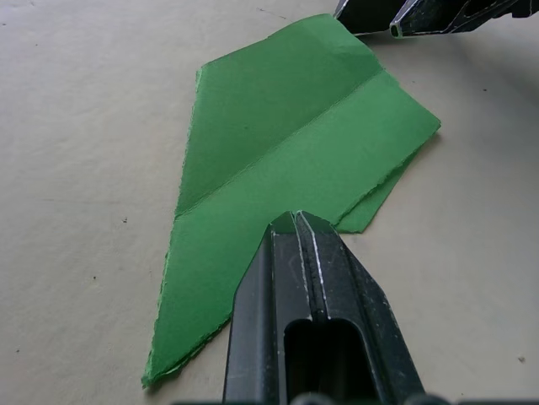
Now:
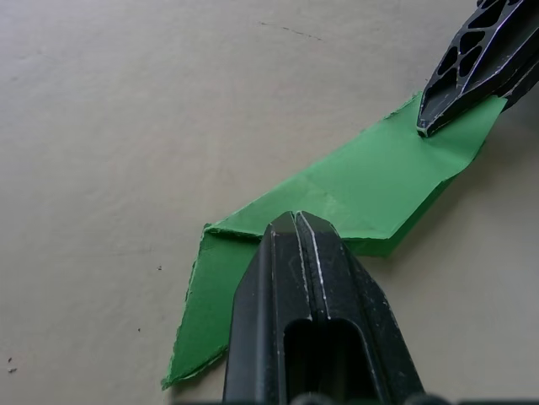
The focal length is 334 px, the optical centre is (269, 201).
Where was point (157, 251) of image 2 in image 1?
[124, 204]
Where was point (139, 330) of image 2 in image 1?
[95, 276]
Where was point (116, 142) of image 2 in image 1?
[99, 98]
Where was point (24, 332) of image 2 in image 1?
out of view
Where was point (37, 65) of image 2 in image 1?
[30, 16]
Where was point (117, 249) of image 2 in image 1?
[85, 197]
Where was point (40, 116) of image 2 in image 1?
[25, 64]
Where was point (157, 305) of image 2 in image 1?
[117, 254]
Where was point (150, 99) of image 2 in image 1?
[139, 62]
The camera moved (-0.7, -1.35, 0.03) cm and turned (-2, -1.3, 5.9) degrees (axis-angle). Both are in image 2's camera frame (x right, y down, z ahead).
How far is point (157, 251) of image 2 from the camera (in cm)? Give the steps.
In image 1: (124, 204)
Lens distortion: small
With the camera's turn undone = (124, 204) rotated by (2, 1.3, -5.9) degrees = (133, 207)
Parallax in y = 207 - 251 = -44 px
Pixels from centre = 207 - 201 = 6 px
Depth = (focal length * move down - pixels from centre * move ahead) / parallax = (334 * (-1.35) - 6 * 0.03) / (-44) = (-450.9 - 0.18) / (-44) = -451.08 / (-44) = 10.3 cm
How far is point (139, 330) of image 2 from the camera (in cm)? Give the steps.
In image 1: (95, 276)
Lens distortion: small
With the camera's turn undone = (95, 276) rotated by (2, 1.3, -5.9) degrees = (114, 280)
Parallax in y = 280 - 330 = -50 px
Pixels from centre = 280 - 201 = 79 px
Depth = (focal length * move down - pixels from centre * move ahead) / parallax = (334 * (-1.35) - 79 * 0.03) / (-50) = (-450.9 - 2.37) / (-50) = -453.27 / (-50) = 9.1 cm
